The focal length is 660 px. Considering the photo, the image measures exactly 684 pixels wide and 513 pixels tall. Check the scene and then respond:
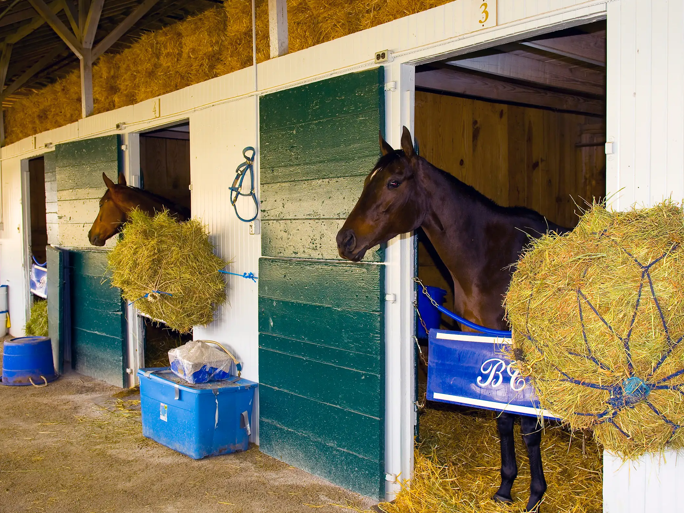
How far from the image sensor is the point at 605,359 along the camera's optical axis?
1.79 meters

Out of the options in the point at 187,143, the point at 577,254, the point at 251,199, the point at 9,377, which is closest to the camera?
the point at 577,254

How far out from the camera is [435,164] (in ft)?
14.6

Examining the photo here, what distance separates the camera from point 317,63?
3497 mm

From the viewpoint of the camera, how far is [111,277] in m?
4.46

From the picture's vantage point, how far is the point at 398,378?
10.4 feet

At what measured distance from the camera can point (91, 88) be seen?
594 cm

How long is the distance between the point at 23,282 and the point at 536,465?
6835mm

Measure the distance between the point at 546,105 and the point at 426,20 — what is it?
2.57 metres

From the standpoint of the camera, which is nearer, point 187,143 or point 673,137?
point 673,137

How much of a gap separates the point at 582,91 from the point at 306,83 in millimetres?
2204

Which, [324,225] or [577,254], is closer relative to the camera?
[577,254]

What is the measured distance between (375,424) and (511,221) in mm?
1170

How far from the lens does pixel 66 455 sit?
398cm

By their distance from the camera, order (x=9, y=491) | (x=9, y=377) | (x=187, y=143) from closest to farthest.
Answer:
(x=9, y=491)
(x=9, y=377)
(x=187, y=143)

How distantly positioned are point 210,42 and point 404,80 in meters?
2.02

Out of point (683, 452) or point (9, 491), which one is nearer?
point (683, 452)

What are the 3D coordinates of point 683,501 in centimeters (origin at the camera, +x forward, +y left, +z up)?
(211, -110, -78)

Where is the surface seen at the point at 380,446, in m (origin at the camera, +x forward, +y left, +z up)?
(3.19, -0.19, -0.92)

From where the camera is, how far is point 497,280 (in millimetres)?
2956

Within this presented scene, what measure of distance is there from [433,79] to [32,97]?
587cm

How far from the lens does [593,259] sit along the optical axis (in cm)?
188

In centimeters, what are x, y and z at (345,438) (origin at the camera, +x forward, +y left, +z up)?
(338, -2, -93)
